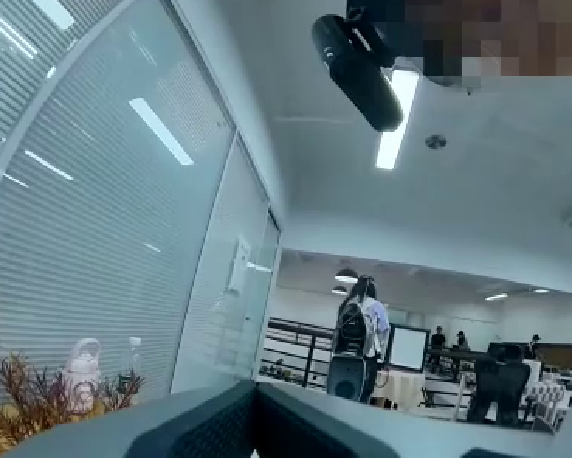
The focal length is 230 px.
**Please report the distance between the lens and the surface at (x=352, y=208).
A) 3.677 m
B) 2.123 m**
A) 3.677 m

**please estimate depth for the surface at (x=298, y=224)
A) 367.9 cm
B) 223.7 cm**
A) 367.9 cm

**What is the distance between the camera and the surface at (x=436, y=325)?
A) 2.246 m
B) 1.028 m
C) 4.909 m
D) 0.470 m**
C) 4.909 m

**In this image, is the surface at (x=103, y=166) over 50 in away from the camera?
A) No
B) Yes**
A) No

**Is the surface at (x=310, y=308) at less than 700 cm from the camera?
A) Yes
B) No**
A) Yes

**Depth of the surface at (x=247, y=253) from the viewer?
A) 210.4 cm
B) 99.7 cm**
A) 210.4 cm

